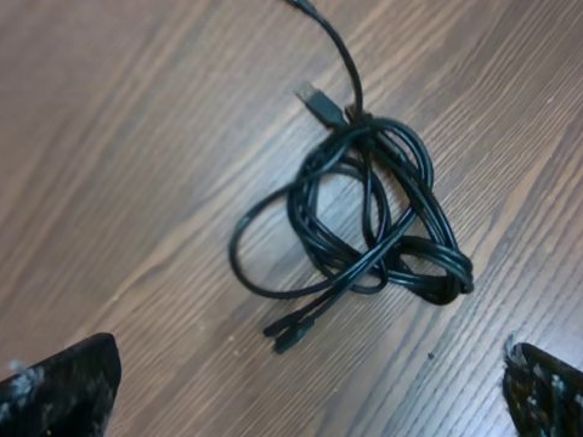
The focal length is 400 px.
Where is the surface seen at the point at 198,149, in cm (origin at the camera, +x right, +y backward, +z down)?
(-6.7, -29.4, -5.0)

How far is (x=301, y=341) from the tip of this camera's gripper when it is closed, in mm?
188

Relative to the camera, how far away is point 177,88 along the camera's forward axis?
299 mm

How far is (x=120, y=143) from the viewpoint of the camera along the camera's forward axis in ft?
0.984

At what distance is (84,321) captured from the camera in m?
0.292

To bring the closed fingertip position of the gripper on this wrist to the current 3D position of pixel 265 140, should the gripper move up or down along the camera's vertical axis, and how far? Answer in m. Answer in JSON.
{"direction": "up", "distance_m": 0.091}

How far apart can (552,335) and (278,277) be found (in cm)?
19.4

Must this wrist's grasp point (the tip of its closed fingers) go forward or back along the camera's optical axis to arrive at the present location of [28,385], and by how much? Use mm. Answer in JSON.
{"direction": "back", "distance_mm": 25}

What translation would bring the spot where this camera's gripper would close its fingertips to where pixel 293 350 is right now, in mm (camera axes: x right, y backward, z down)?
(-4, -180, 58)

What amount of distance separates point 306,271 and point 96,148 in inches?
7.09

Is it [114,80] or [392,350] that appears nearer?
[392,350]

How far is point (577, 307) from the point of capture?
258 millimetres

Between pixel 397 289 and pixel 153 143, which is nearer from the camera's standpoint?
pixel 397 289

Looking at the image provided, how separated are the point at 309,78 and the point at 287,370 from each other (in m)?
0.210

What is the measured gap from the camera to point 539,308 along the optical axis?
26.1cm

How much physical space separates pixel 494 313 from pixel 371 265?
104mm

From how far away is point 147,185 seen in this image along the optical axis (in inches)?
11.63

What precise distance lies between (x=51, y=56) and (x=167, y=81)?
0.093 metres

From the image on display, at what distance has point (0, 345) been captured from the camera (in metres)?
0.297

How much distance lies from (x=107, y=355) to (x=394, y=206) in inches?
8.57

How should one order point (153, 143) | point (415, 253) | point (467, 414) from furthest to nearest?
point (153, 143) → point (467, 414) → point (415, 253)

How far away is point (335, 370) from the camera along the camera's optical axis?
27.1 cm

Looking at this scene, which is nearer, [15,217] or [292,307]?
[292,307]

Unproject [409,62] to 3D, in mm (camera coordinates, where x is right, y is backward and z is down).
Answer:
(87, -283, -114)

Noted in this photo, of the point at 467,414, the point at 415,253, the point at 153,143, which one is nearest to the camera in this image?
the point at 415,253

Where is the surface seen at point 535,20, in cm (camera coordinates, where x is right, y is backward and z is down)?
(17.9, -27.7, -14.6)

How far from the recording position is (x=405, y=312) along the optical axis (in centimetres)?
27.0
